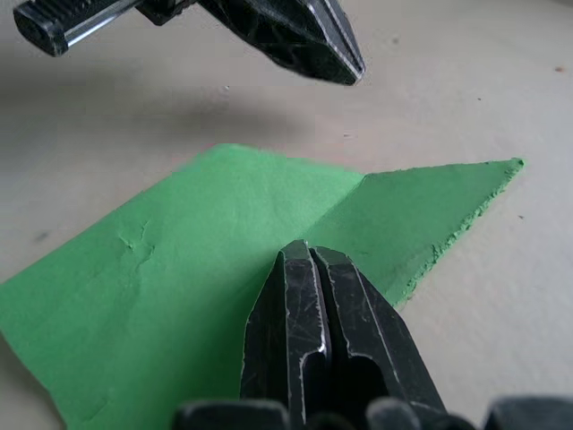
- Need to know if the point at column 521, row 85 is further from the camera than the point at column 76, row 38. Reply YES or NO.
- YES.
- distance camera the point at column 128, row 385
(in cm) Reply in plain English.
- Roughly 8.7 cm from the viewpoint.
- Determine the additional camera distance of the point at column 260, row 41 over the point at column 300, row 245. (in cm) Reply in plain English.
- Looks like 3.3 cm.
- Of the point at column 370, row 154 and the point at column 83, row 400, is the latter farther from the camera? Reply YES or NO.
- NO.
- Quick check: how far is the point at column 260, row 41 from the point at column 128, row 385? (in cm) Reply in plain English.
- Close to 12.0 cm.
